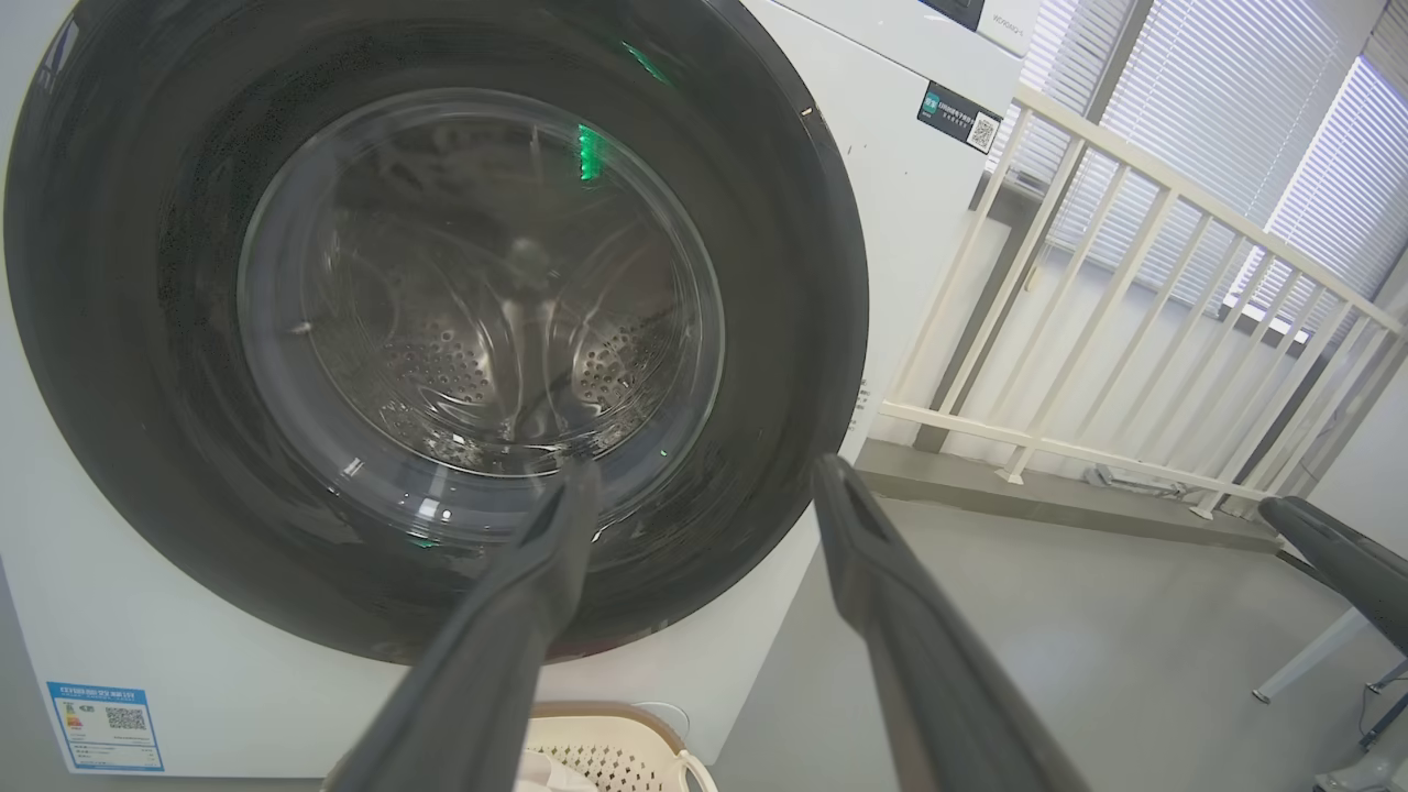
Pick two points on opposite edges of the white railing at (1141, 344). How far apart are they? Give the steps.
True size ≈ 80.8 cm
Edge pixels: (1080, 459), (1218, 201)
Size in the image = √((1218 - 1080)² + (459 - 201)²) = 293 px
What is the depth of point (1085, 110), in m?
1.396
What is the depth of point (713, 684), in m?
0.515
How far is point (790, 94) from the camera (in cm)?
29.3
